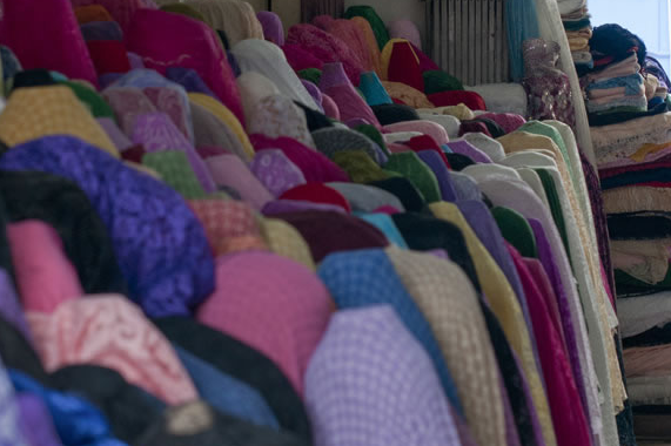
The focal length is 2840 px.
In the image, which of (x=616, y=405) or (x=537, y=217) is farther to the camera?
(x=616, y=405)

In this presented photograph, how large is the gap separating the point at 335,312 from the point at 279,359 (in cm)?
11

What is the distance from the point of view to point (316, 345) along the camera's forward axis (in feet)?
7.34

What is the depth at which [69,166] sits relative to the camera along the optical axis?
2.44 m

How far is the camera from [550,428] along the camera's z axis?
11.0 feet

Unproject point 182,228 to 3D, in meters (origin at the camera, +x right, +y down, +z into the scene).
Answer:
(-0.13, 0.00, 2.38)

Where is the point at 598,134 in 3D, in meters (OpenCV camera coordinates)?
(0.99, -0.33, 10.61)

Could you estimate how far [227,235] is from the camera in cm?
262

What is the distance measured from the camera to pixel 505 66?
10.0m

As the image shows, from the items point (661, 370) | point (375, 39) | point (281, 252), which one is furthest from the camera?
point (661, 370)

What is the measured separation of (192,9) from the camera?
229 inches

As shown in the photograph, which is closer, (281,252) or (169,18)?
(281,252)

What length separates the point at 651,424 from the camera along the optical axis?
35.4 ft

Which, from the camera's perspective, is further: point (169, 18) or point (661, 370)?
point (661, 370)

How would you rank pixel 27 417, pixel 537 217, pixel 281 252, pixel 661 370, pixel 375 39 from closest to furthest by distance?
pixel 27 417 → pixel 281 252 → pixel 537 217 → pixel 375 39 → pixel 661 370

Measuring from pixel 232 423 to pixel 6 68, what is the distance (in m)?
1.85

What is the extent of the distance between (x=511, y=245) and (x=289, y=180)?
59 centimetres

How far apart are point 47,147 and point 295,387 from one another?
46cm

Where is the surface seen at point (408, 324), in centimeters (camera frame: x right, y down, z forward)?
(6, 9, 239)

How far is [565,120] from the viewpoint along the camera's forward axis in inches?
386

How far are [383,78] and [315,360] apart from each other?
6.59 meters

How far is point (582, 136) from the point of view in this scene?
10116 millimetres

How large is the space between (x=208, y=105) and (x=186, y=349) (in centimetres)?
208
